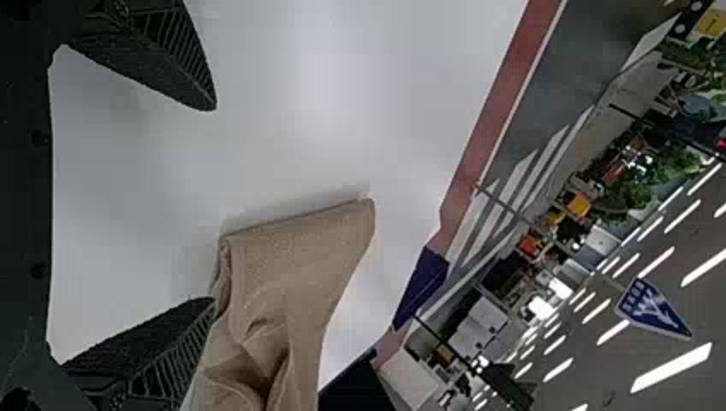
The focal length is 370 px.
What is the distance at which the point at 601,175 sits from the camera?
27.267 ft

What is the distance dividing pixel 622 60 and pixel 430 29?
622.9cm

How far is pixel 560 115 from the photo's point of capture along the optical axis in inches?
178.19

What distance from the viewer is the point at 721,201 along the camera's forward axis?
7066 millimetres

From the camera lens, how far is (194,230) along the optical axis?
0.907 ft

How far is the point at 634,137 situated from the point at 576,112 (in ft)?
14.875

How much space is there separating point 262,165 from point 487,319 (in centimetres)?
881.0

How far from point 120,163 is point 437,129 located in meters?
0.345

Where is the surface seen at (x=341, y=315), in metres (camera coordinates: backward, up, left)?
(-0.653, -0.197, 0.038)

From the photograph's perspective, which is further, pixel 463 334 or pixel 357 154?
pixel 463 334

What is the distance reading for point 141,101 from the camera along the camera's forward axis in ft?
0.625

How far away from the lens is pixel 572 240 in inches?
335.64

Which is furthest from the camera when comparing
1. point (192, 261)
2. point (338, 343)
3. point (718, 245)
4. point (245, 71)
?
point (718, 245)

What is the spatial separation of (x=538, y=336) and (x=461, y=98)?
8958 mm

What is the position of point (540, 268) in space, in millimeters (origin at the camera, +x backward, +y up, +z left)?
(-8618, -1499, -4129)

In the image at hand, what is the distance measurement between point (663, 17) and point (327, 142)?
710.1 centimetres

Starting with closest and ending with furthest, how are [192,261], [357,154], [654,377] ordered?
1. [192,261]
2. [357,154]
3. [654,377]

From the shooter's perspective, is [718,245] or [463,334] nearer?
[718,245]

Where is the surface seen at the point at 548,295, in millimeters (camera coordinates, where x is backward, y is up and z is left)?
(-8486, -2109, -4268)

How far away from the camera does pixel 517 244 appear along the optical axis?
8.494m

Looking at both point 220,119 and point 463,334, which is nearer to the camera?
point 220,119

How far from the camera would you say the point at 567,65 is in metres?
3.546

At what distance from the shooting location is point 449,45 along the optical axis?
1.186 ft
